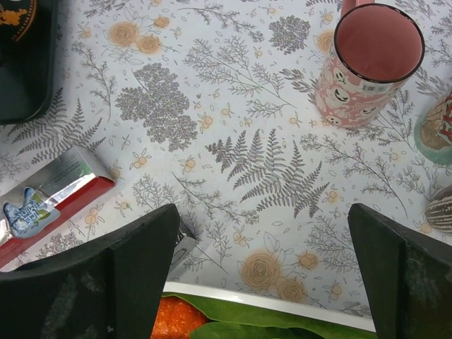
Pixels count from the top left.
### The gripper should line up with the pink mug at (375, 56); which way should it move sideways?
right

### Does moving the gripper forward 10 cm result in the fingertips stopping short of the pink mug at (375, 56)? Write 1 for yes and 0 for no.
1

